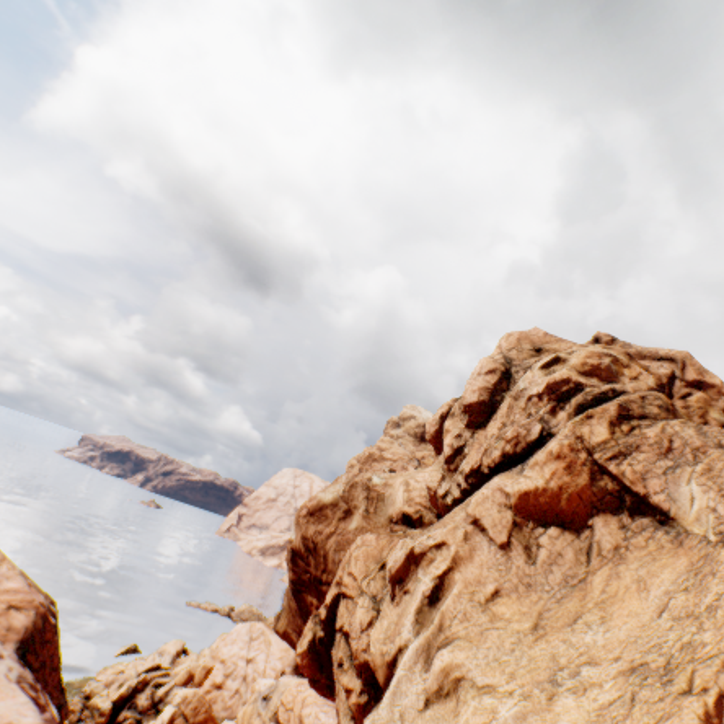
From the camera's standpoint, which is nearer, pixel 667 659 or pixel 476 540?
pixel 667 659

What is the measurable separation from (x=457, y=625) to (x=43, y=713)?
15686 millimetres

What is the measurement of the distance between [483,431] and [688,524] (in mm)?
9840

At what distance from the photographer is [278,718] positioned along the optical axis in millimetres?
35388

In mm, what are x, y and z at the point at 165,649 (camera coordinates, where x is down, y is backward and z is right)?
(28016, -54916, -18535)

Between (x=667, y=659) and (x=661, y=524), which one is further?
(x=661, y=524)

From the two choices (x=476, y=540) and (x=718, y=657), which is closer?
(x=718, y=657)

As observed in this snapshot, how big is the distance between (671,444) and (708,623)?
26.7 ft

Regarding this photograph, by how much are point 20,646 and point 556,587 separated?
73.1 feet

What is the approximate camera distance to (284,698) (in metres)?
35.9

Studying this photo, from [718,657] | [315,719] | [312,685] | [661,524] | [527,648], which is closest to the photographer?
[718,657]

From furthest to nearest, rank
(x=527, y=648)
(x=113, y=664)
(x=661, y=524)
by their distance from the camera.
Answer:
(x=113, y=664) > (x=661, y=524) > (x=527, y=648)

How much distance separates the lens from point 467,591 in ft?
65.8

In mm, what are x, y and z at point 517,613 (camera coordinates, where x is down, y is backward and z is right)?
(9281, -19184, 5829)

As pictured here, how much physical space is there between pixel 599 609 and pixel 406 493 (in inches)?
676

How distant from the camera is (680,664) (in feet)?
51.2

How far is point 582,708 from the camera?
15.6 meters

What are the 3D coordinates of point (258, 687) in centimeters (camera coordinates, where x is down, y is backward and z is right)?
(2577, -4404, -776)

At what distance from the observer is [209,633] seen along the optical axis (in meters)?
81.8

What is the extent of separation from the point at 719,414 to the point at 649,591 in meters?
15.3

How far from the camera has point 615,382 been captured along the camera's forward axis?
25.8 meters

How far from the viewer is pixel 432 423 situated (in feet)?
115

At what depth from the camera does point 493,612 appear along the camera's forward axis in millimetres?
19420
